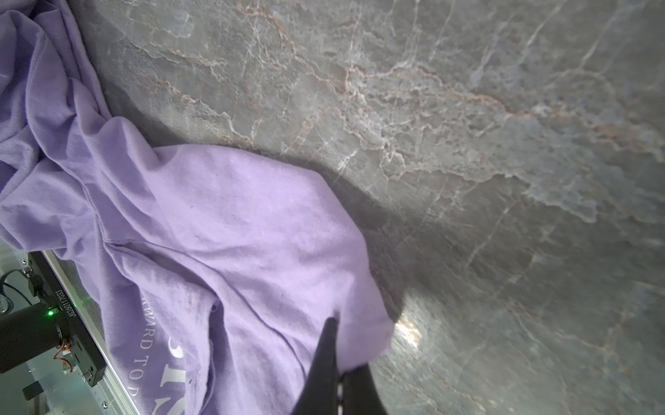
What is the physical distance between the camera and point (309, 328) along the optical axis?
0.112 metres

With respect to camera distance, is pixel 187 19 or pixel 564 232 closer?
pixel 564 232

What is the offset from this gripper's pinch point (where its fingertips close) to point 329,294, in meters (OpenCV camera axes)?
(-0.004, -0.012, 0.008)

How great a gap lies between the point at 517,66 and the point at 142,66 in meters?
0.207

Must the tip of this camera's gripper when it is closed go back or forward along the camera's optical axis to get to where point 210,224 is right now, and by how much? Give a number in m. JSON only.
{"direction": "forward", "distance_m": 0.036}

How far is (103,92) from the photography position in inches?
7.05

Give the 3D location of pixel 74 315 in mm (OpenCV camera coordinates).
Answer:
(-364, 148, 324)

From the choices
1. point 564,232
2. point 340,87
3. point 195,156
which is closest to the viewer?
point 564,232

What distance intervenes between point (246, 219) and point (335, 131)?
0.204 ft

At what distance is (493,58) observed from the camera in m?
0.076

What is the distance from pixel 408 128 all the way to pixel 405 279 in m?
0.060

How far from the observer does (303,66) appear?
10.5 centimetres

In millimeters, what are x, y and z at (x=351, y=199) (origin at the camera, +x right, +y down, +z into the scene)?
(7, -1, 107)

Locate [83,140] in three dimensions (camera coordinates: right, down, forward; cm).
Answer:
(-18.3, -4.1, 16.8)

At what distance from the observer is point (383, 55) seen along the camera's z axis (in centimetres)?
9.0

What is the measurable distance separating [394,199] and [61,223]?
0.963ft

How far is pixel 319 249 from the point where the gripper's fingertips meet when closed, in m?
0.033

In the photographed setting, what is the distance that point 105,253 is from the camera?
0.182m

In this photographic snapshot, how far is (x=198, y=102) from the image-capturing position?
13.8 centimetres

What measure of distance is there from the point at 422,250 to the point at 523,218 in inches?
1.42

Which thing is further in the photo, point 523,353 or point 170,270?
point 170,270

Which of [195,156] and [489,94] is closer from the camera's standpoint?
[489,94]

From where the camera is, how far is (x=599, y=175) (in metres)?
0.071

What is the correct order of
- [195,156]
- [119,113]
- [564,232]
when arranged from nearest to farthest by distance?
[564,232] → [195,156] → [119,113]

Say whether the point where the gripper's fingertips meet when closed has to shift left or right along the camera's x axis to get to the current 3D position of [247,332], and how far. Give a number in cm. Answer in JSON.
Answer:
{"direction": "left", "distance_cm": 5.2}

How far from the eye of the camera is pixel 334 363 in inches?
2.80

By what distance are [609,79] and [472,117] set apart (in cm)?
3.4
